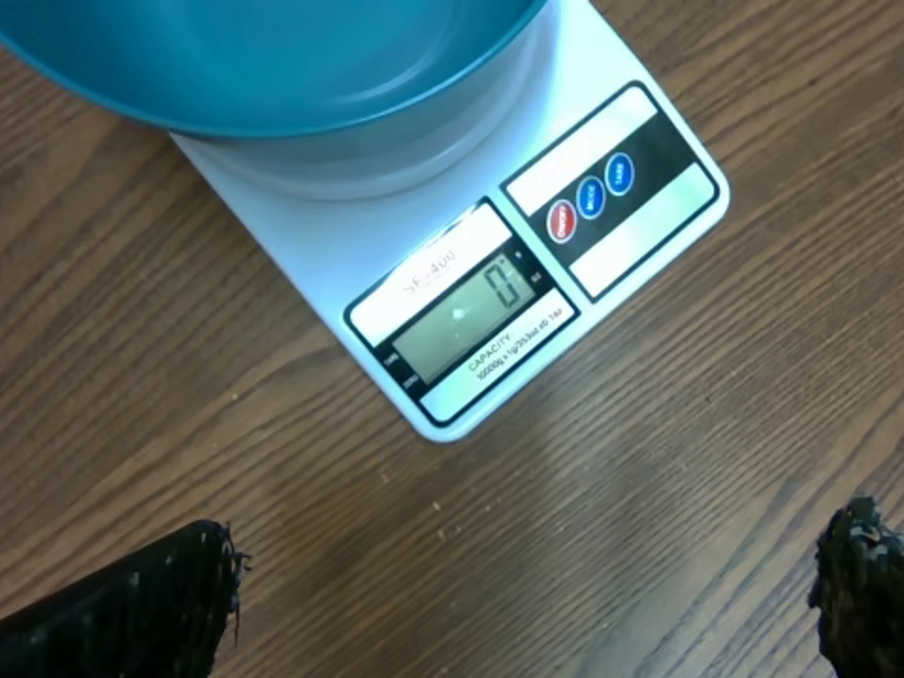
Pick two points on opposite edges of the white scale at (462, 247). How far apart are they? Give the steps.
True size ≈ 15.0 cm
Edges: (305, 299), (619, 40)
Apparent size = sqrt((619 - 305)^2 + (299 - 40)^2) = 407 px
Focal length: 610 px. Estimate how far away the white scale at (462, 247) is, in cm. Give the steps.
Distance from the camera = focal length * true size / apparent size = 610 * 15.0 / 407 = 22.5 cm
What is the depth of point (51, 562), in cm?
22.4
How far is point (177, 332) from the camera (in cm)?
23.2
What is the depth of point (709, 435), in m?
0.245
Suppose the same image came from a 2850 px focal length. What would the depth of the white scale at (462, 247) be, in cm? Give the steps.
Distance from the camera = focal length * true size / apparent size = 2850 * 15.0 / 407 = 105.0 cm
